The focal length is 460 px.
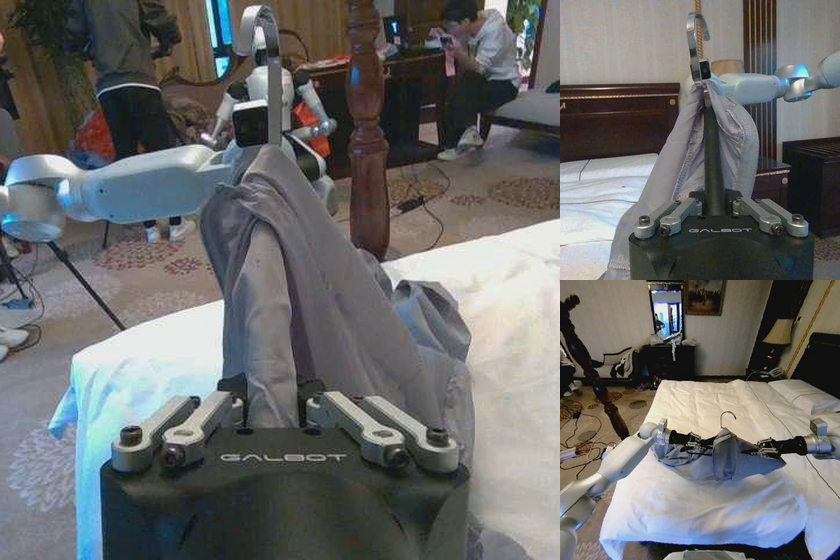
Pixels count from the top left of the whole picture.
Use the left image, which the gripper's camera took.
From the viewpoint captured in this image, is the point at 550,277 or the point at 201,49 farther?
the point at 201,49

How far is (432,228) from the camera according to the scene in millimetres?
2618

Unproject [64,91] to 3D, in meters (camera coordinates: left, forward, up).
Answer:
(2.048, 4.184, 1.797)

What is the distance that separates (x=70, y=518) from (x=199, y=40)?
15.282 feet

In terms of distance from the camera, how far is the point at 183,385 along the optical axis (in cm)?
68.5

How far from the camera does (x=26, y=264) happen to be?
271.6 cm

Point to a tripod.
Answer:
[87,280]

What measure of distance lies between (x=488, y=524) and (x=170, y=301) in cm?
184.7

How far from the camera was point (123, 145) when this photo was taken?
2490mm

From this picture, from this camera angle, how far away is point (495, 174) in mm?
3324

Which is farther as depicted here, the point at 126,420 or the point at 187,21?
the point at 187,21

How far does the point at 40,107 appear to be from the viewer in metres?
4.17

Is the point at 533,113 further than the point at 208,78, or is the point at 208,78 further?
the point at 208,78

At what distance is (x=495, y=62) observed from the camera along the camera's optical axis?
333.2cm

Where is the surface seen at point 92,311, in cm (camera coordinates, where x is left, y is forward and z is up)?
(91.6, 216.5, -15.1)

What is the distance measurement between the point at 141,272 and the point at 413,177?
6.883 feet

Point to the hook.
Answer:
(272, 36)

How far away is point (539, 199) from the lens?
285.2cm

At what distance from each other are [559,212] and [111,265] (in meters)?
2.57

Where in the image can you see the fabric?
(298, 268)
